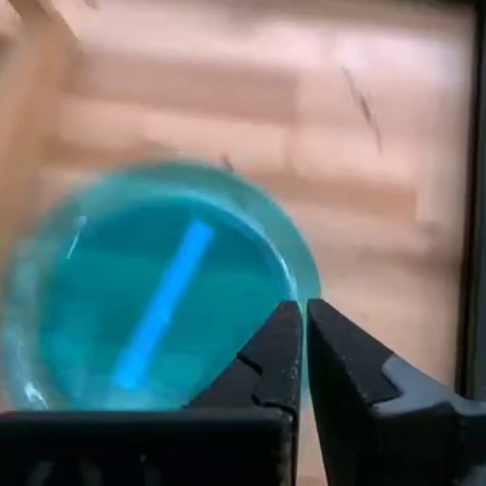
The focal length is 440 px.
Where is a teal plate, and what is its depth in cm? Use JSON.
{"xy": [159, 265], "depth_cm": 23.4}
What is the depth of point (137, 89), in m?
0.258
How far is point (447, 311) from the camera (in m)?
0.226
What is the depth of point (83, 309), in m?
0.229
